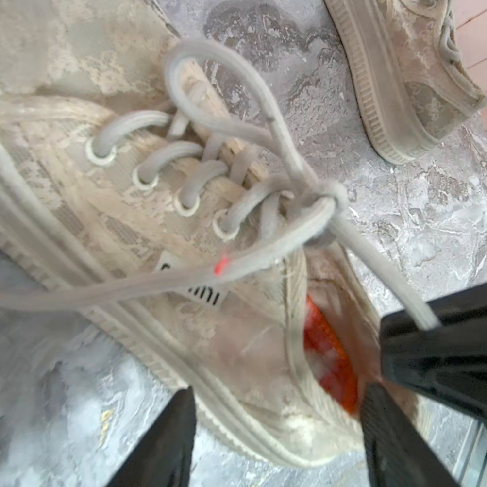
How far away from the fingertips is the shoe near [390, 5]? A rough figure will do.
Answer: 27 cm
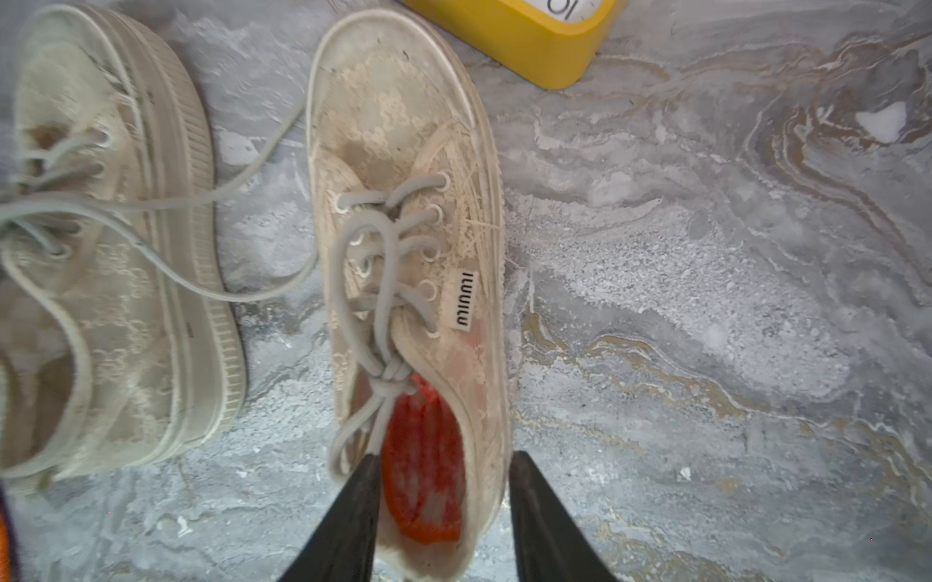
How far away from the fingertips is the orange insole near [435, 512]? A rough figure will do.
Answer: 4 cm
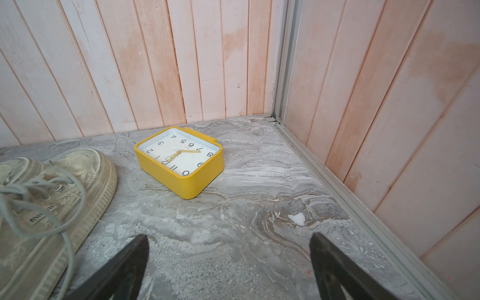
How far away from the fingertips is the shoe near [60, 202]? A rough figure will do.
Answer: 23 cm
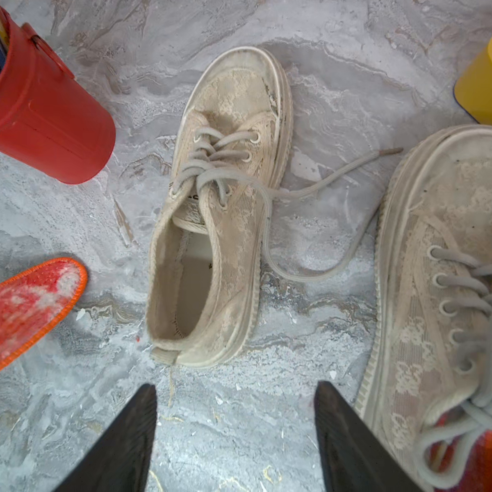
How far away from the fingertips is the shoe near [473, 323]? A rough figure will do.
Answer: 14 cm
